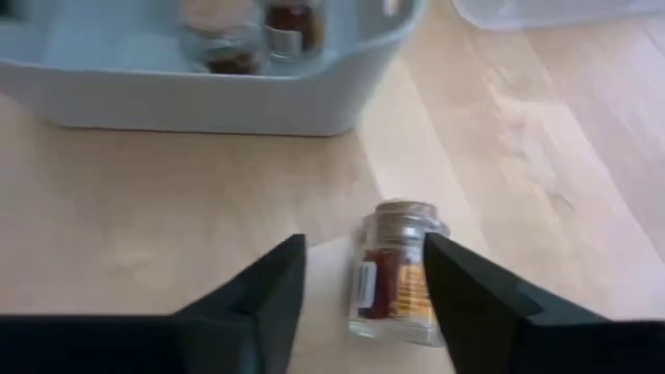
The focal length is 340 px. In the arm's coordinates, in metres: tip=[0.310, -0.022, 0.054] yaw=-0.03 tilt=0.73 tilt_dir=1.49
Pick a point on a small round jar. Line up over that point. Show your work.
Small round jar: at (398, 272)
Going straight down, the gripper lands at: (350, 270)
Error right in the picture ~ 0.016 m
Error up in the picture ~ -0.005 m
Picture right, in the arm's axes = (cos(yaw), sin(yaw)) = (cos(-0.03), sin(-0.03)) = (1.000, -0.030)
Picture up, in the arm's axes = (-sin(yaw), cos(yaw)) = (0.030, 1.000)
Move = error right * picture right + error up * picture up = 0.016 * (1.000, -0.030) + (-0.005) * (0.030, 1.000) = (0.016, -0.005) m
Goal = tip + move = (0.310, -0.022) + (0.016, -0.005) = (0.326, -0.027) m
Distance to move = sqrt(0.016**2 + (-0.005)**2) = 0.017 m
Lined up to begin with (within 0.02 m)? 0.017 < 0.02, so yes
